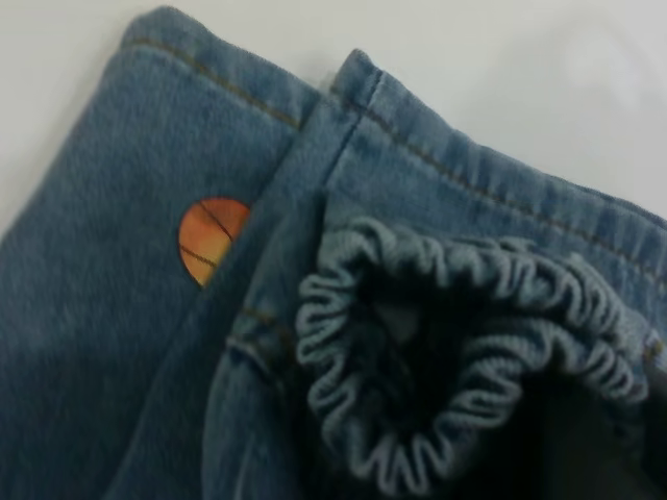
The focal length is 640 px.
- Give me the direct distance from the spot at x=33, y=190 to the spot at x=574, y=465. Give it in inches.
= 5.4
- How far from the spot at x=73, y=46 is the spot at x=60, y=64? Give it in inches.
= 0.3
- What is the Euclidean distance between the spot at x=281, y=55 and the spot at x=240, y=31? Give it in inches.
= 0.6
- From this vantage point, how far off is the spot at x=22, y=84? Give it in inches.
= 6.5
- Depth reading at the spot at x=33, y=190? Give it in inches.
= 6.2
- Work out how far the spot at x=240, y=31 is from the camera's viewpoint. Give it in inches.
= 7.6
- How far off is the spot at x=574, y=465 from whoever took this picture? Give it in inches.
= 3.4
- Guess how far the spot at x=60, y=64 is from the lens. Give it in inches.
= 6.7
